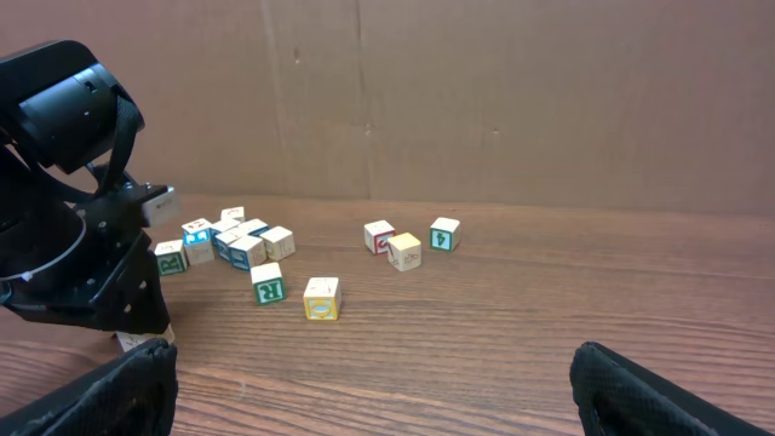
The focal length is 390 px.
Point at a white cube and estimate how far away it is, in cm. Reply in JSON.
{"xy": [279, 236], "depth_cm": 48.4}
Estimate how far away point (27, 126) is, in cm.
22.4
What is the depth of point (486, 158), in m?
0.584
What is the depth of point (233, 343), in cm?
36.2
